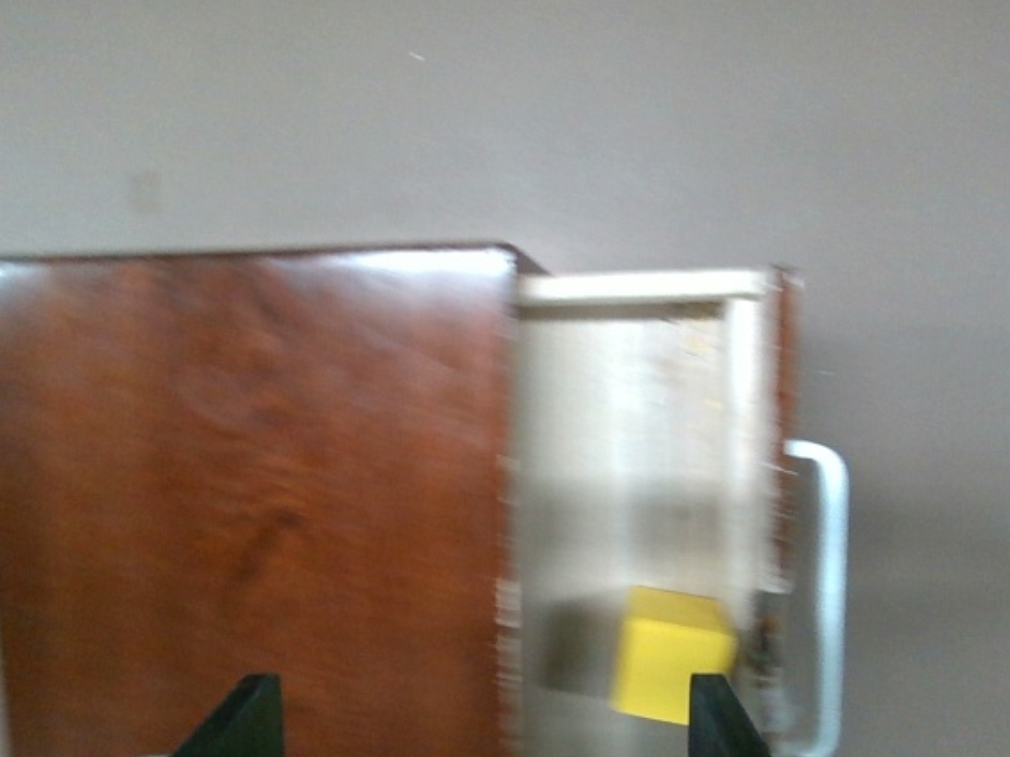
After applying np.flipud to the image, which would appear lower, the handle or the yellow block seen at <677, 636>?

the handle

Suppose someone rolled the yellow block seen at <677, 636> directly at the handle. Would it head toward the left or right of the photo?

right

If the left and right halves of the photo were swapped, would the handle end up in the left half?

yes

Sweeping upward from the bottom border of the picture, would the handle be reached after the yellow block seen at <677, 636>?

yes

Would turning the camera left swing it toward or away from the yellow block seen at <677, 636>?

away from

